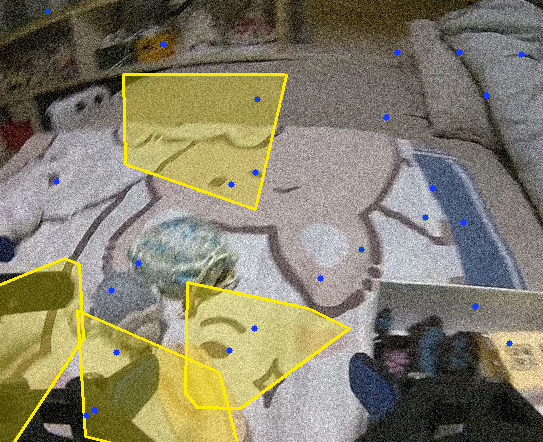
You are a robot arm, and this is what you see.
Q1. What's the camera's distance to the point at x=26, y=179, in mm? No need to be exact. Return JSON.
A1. {"result_mm": 476}

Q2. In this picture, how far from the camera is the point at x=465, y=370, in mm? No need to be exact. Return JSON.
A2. {"result_mm": 169}

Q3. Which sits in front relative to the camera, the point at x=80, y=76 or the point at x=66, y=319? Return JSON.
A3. {"result": "point at x=66, y=319"}

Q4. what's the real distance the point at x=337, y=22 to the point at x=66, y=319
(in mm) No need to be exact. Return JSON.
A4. {"result_mm": 1238}

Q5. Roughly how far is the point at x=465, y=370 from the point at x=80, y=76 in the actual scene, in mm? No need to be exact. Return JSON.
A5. {"result_mm": 1387}

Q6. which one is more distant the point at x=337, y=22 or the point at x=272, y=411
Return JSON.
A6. {"result": "point at x=337, y=22"}

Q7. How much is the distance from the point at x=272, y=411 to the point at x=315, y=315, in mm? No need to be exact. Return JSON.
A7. {"result_mm": 86}

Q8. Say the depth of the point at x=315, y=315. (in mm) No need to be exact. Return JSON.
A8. {"result_mm": 267}

